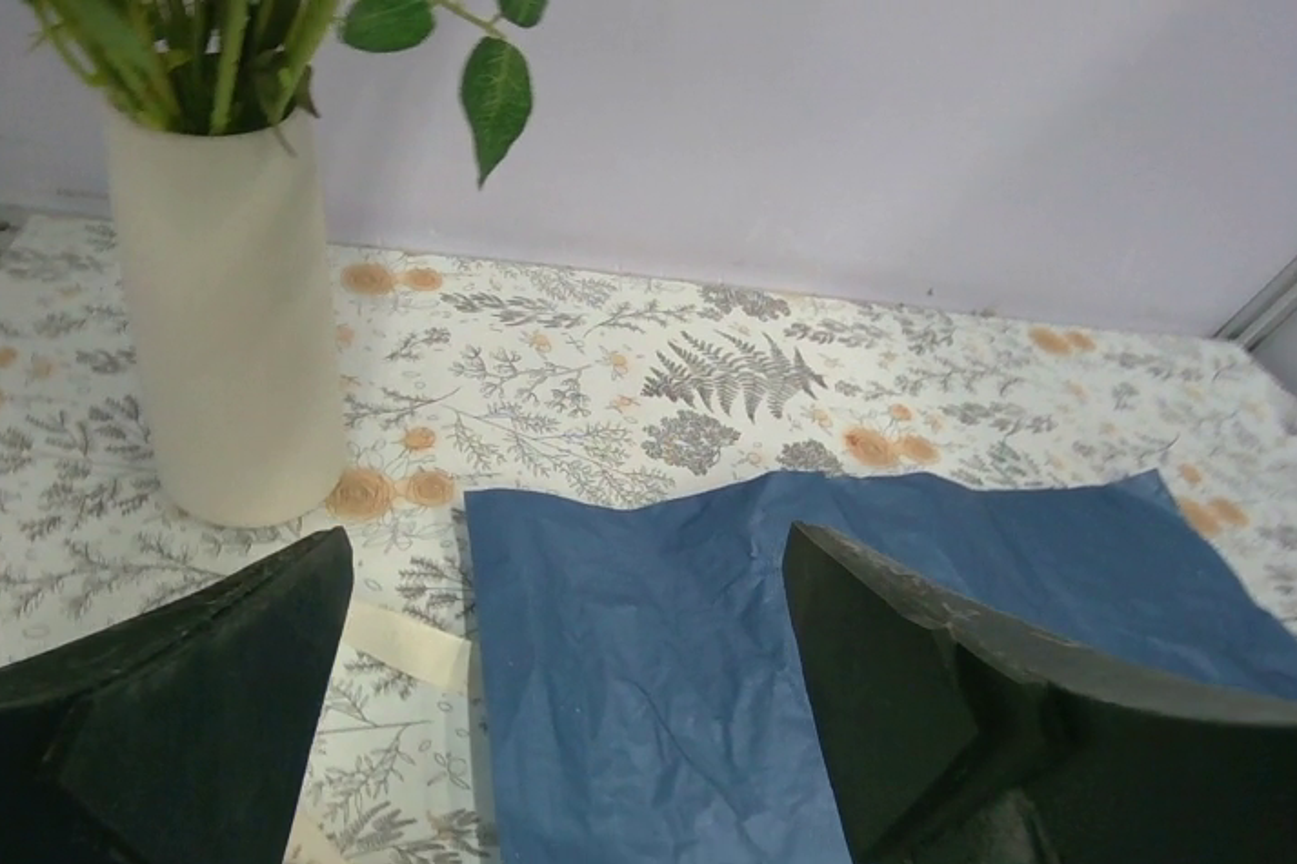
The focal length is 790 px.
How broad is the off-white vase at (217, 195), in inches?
3.2
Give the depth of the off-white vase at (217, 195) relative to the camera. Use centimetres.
28.0
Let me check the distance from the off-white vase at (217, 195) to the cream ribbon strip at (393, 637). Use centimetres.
21.6
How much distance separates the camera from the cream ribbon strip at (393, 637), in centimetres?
38.5
